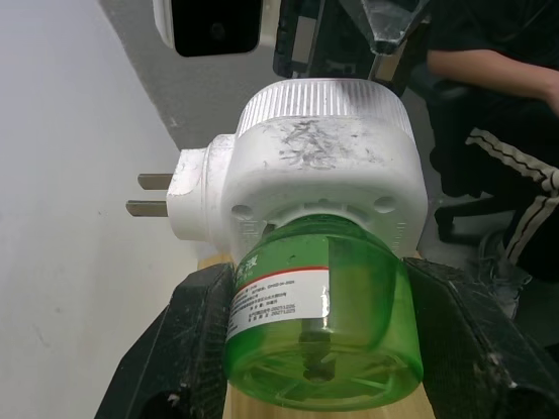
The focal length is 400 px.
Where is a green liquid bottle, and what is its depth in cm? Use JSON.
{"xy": [322, 338], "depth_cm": 6.7}
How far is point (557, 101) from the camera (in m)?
0.735
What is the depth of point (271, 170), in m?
0.086
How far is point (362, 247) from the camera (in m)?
0.078
